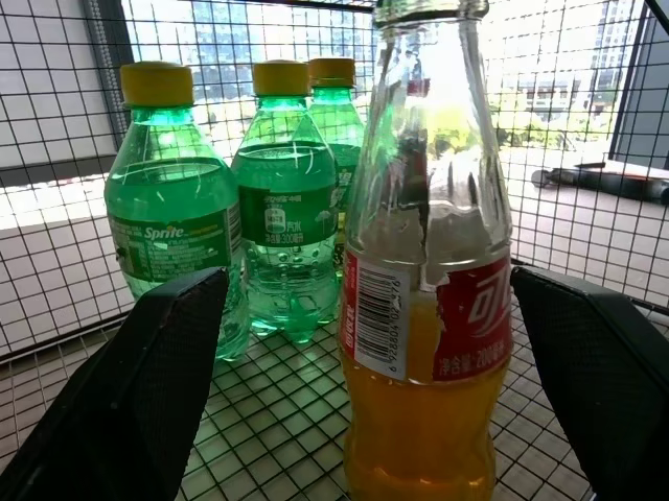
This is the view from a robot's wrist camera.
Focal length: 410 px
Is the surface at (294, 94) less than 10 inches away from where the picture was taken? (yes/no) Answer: Yes
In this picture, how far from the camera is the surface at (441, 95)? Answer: About 4.1 inches
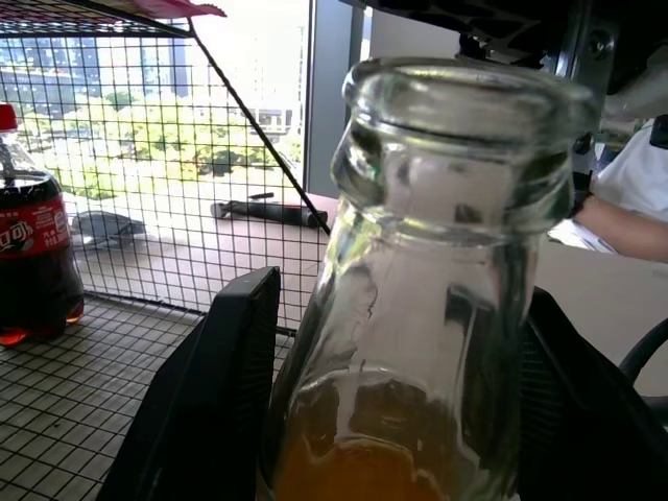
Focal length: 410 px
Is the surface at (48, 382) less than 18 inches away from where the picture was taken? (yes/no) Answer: Yes
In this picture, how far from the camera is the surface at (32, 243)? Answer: About 10.1 inches
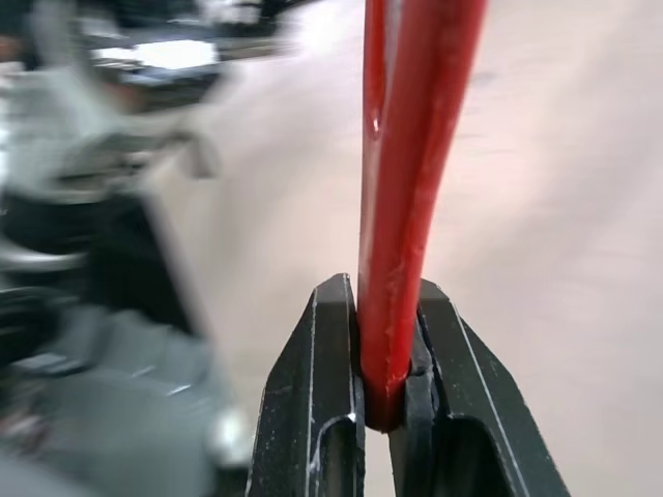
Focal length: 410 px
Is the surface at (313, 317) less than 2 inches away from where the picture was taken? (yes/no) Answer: No
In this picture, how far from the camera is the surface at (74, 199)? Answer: About 9.5 inches
